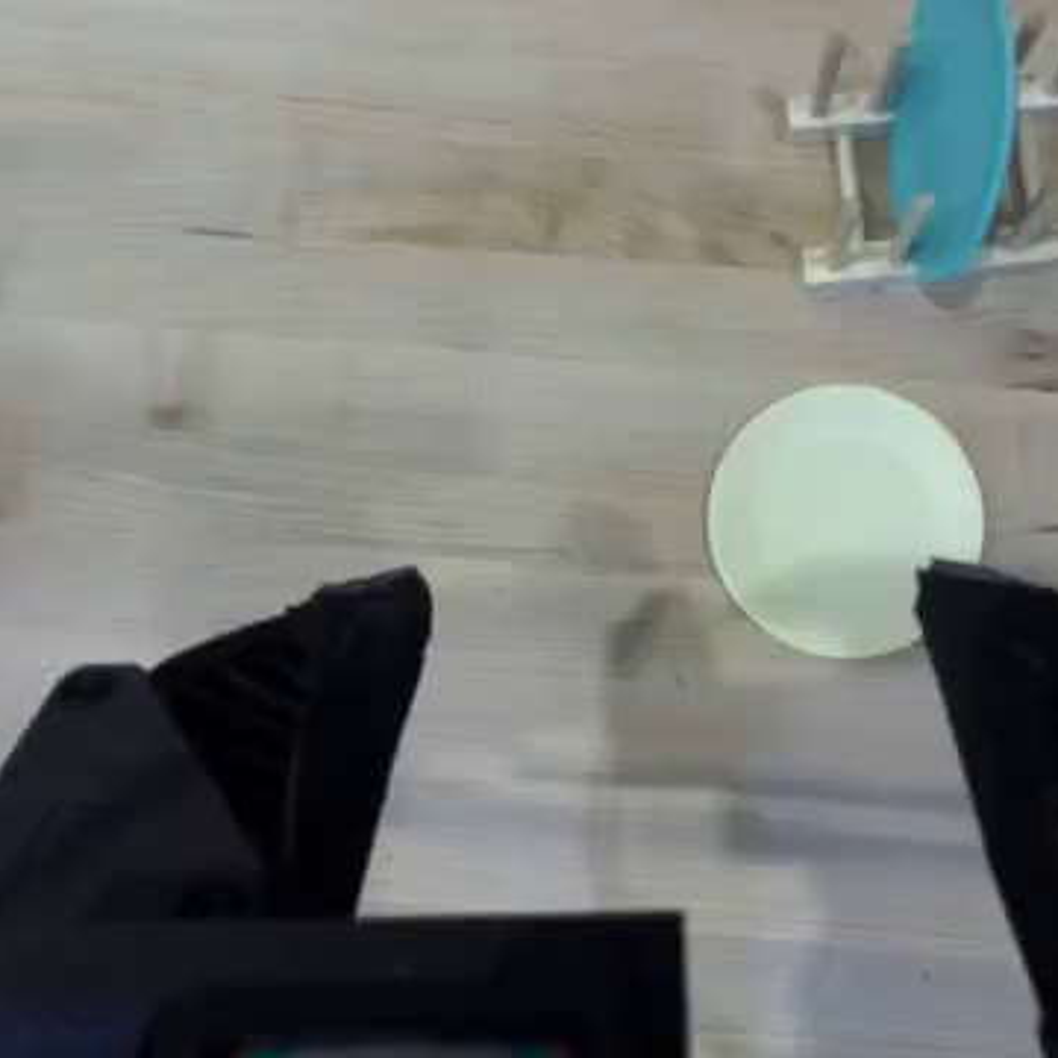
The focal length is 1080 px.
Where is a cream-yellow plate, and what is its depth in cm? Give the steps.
Location: (844, 521)
Edge pixels: (756, 627), (924, 411)
Apparent size = √((924 - 756)² + (627 - 411)²) = 274 px
Actual size ≈ 11.5 cm
Distance from the camera = focal length · actual size / apparent size = 1080 · 11.5 / 274 = 45.3 cm
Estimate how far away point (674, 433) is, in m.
0.463
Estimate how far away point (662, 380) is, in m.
0.466
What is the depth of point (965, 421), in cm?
46.0
